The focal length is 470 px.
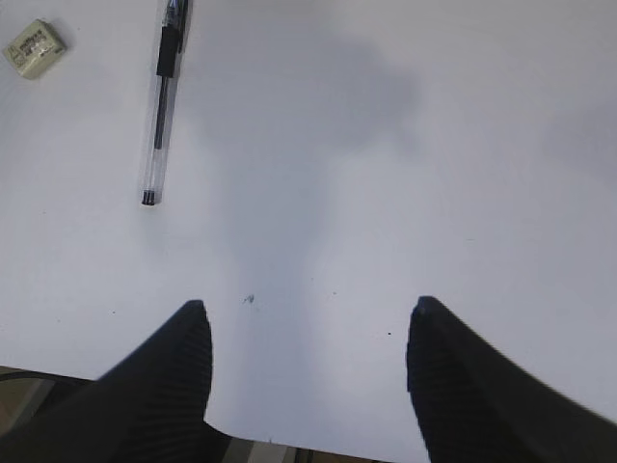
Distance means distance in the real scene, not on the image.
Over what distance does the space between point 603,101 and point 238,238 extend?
0.789ft

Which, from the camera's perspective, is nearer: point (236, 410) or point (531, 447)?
point (531, 447)

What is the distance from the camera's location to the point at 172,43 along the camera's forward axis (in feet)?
0.97

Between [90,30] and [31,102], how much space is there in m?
0.06

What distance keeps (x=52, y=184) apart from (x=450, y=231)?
0.866ft

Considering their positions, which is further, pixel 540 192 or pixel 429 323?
pixel 540 192

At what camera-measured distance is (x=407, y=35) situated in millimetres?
293

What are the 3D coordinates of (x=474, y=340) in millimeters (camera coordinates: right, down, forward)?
(32, 25, 94)

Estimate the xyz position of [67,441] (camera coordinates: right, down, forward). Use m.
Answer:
(-0.032, 0.030, 0.063)

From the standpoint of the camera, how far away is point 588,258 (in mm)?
297

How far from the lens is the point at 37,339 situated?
1.081 feet

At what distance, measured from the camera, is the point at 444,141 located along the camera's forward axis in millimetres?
297

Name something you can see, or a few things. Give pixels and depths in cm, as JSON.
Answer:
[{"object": "eraser", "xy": [34, 46], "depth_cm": 29.9}]

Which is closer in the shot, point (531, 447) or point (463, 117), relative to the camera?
point (531, 447)

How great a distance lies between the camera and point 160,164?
1.023 feet

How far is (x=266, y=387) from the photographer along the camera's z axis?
1.054ft

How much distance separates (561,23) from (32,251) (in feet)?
1.21

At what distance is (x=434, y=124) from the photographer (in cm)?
29.6
